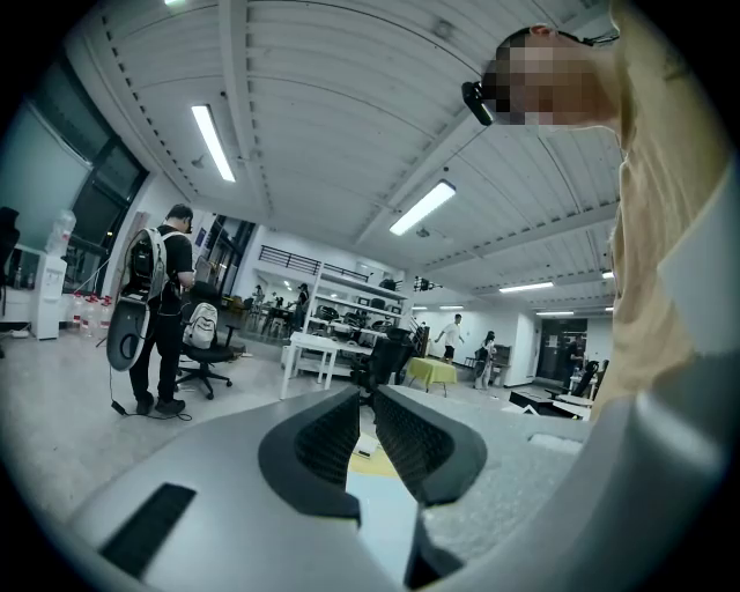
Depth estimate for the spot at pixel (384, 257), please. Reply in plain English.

Estimated at 13.9 ft.

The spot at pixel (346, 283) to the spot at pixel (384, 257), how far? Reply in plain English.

That's roughly 4.4 ft.

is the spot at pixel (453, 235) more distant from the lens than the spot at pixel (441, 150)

Yep.

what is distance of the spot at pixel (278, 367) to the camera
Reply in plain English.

The camera is 9.5 ft from the spot at pixel (278, 367).

